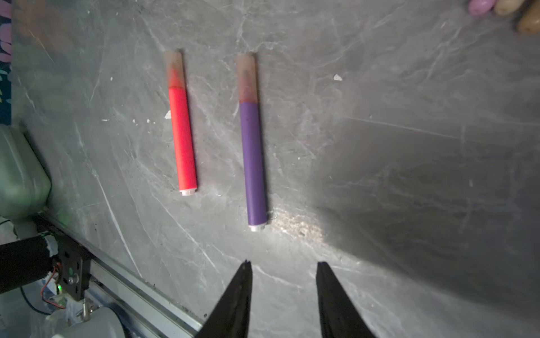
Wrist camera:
Prompt: When the gripper slides sideways to push the red pen at (173, 57), which side of the gripper trails, right or left, from the camera's view? Answer in JSON.
Response: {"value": "right"}

Prompt: Turn the image a quarter turn counterclockwise. Which of the red pen at (173, 57) or the smooth purple pen at (252, 147) would then be further left? Answer in JSON.
Response: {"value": "the red pen"}

